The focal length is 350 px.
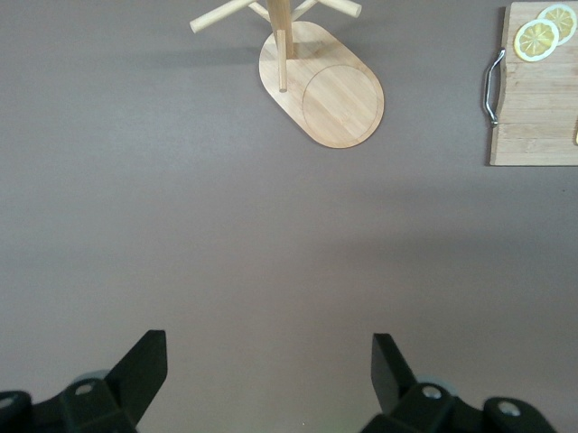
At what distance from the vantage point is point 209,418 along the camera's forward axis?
2.191 feet

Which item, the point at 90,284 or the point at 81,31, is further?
the point at 90,284

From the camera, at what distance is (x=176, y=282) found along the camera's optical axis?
620 millimetres

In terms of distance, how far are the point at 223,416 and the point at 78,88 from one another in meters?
0.638

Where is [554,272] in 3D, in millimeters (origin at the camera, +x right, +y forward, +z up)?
(456, 601, -91)

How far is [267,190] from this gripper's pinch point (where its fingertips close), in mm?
439

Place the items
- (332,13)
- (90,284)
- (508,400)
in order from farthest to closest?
(90,284), (332,13), (508,400)

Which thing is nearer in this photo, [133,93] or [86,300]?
[133,93]

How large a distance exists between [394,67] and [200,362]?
612mm

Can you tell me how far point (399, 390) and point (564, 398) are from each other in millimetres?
755

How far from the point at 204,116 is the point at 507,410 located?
56.1 centimetres

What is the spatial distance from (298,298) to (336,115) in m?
0.317

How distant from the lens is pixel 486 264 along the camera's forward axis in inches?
23.67

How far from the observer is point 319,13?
1.766 feet

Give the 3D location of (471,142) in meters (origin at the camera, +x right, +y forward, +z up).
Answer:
(0.293, 0.566, 0.127)

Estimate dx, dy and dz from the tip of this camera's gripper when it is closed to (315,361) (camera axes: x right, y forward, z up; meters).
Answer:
(0.054, 0.477, -0.197)

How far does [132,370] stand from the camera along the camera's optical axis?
0.390ft

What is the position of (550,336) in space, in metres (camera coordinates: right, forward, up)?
(0.463, 0.621, -0.207)

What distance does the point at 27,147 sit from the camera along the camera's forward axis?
58.4 centimetres

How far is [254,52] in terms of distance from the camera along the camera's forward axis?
55.0 cm

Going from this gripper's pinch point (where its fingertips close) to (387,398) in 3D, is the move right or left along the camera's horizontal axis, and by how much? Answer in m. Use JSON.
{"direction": "right", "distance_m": 0.045}

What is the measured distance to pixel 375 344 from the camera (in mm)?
149

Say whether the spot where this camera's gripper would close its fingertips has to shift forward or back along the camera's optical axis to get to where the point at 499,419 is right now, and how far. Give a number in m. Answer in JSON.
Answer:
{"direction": "back", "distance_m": 0.073}

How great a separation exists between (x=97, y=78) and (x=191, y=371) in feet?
1.760

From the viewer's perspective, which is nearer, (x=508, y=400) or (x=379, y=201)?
(x=508, y=400)

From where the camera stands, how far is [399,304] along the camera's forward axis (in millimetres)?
618

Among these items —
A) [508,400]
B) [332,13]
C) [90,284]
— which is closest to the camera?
[508,400]
